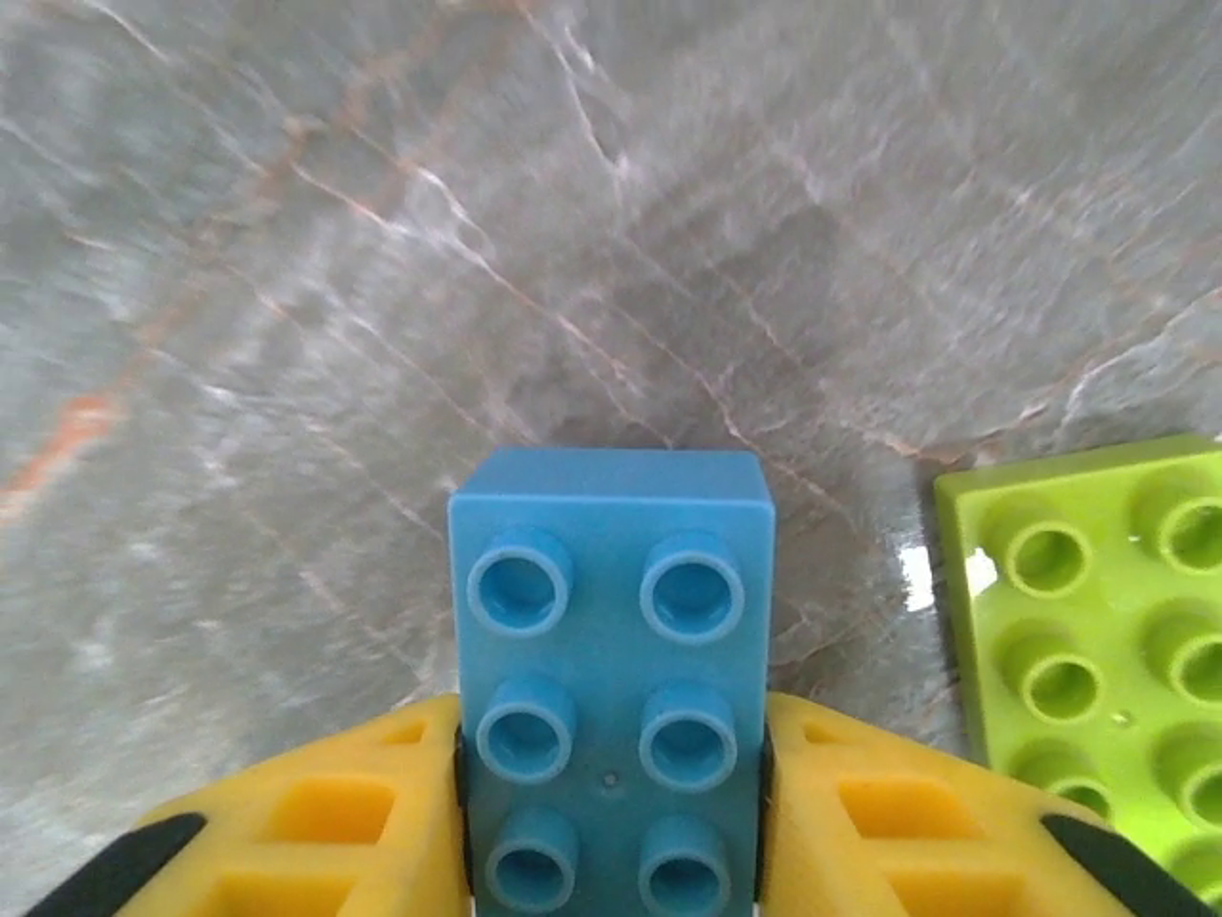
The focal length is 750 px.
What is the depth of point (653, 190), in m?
0.093
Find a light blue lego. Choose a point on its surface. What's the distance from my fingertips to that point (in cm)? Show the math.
Where the fingertips would meet: pixel (621, 733), depth: about 9.3 cm
Light blue lego: pixel (613, 568), depth: about 7.5 cm
Ahead = object depth - fingertip depth = 7.5 - 9.3 = -1.8 cm
Right of the fingertips: about -0.1 cm
Down from the fingertips: about -2.4 cm
Straight-line distance = sqrt(ahead^2 + right^2 + down^2) = sqrt((-1.8)^2 + (-0.1)^2 + (-2.4)^2) = 3.0 cm
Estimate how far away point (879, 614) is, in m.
0.101
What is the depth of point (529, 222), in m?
0.096
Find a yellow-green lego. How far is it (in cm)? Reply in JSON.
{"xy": [1083, 558], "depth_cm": 8.3}
